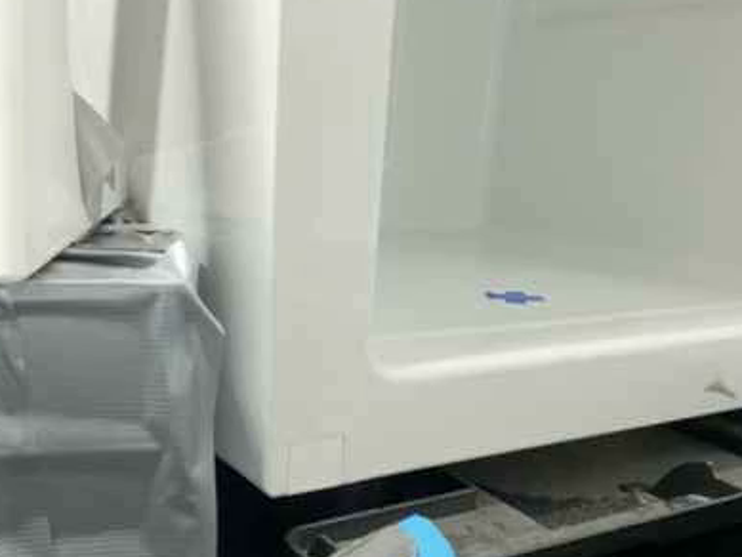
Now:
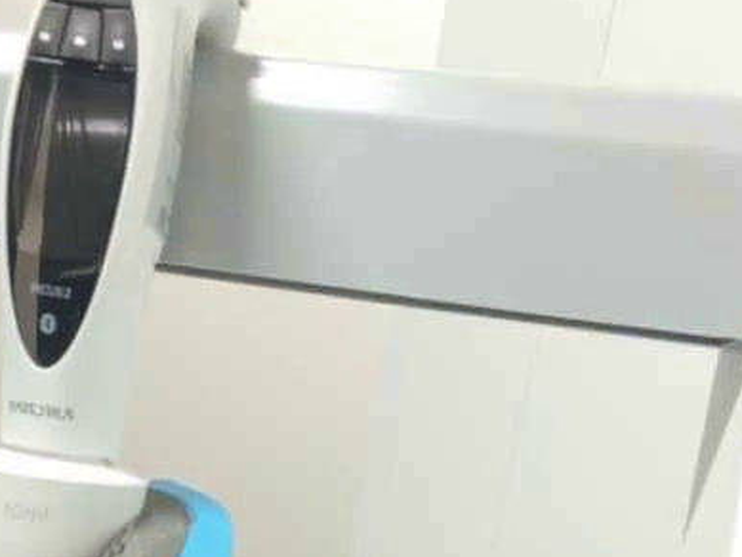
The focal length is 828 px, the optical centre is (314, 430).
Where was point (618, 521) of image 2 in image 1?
out of view
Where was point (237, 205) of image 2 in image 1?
out of view
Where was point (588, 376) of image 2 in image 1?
out of view
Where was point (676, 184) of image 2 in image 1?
out of view
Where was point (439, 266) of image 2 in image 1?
out of view
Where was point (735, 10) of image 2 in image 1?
out of view
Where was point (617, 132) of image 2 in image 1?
out of view
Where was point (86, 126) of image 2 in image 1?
out of view
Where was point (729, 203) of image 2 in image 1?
out of view
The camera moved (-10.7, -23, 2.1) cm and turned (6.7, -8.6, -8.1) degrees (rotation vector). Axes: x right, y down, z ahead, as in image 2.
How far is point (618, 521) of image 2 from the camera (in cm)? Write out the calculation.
In image 1: out of view, so can't triangulate
Depth by eye ~ 28.0 cm
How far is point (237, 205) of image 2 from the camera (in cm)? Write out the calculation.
In image 1: out of view, so can't triangulate
Depth by eye ~ 18.8 cm
